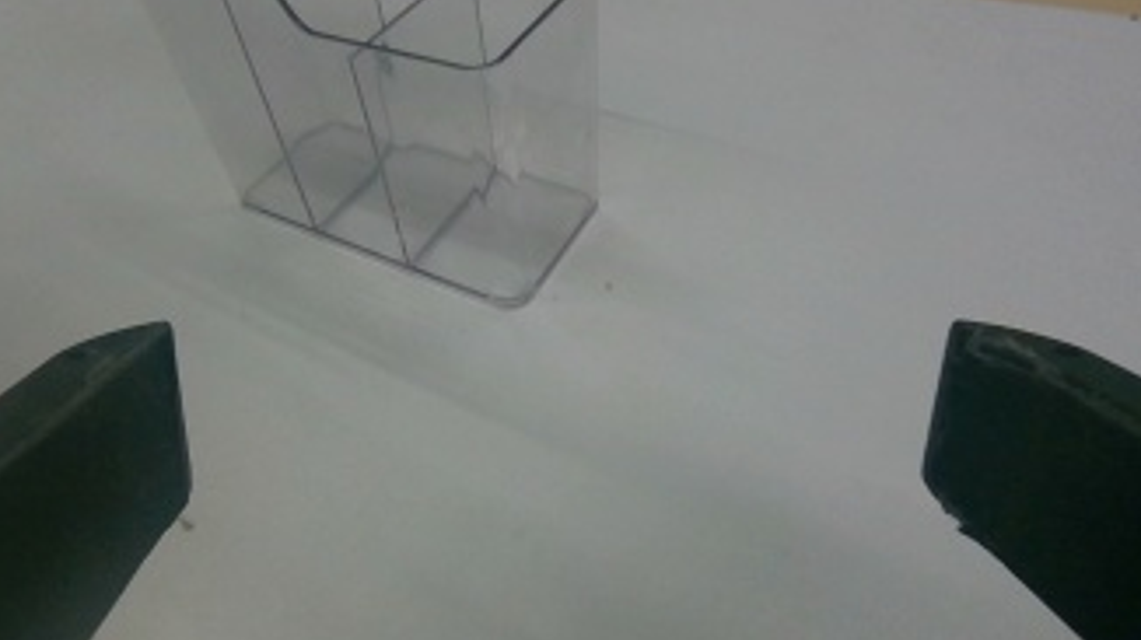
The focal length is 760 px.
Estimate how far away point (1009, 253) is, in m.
0.228
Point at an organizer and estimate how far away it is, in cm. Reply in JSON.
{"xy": [435, 145], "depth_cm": 20.0}
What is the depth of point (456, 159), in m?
0.199
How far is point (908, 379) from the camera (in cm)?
20.4
